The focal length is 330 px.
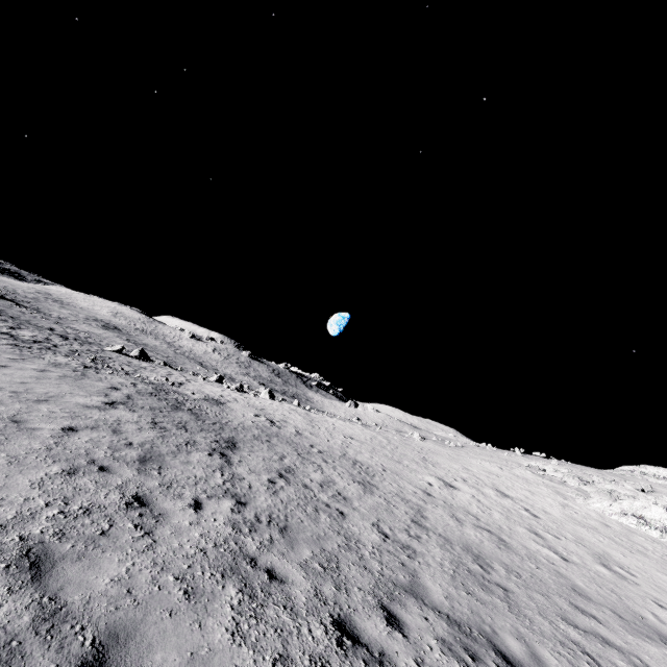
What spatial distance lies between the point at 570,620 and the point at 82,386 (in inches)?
658

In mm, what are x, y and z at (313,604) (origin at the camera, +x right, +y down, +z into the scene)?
(-304, 4058, 4984)

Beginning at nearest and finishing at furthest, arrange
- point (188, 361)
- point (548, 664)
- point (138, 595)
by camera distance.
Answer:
point (138, 595) < point (548, 664) < point (188, 361)

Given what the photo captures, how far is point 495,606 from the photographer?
682 cm

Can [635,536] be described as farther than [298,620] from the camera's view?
Yes

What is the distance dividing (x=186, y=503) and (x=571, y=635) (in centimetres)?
815

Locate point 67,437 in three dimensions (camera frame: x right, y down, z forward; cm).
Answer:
(-612, 238, 767)

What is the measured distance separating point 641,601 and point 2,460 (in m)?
15.6

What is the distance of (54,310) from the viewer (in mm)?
67562

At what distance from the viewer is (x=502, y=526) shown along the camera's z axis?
12367 mm

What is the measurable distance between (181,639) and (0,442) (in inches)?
218

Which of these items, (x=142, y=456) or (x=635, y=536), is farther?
(x=635, y=536)

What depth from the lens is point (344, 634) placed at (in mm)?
4621

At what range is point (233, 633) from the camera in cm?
401

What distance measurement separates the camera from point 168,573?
4566 millimetres

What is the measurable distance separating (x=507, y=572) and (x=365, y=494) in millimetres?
4451

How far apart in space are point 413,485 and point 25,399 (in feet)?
46.1

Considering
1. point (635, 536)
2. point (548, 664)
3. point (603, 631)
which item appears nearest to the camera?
point (548, 664)

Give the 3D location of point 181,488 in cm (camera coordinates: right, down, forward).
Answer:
(-328, 334, 720)

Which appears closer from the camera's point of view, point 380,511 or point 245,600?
point 245,600

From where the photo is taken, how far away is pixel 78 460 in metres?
6.78

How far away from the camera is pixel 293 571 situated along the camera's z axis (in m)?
5.63

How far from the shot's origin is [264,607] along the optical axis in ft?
15.1
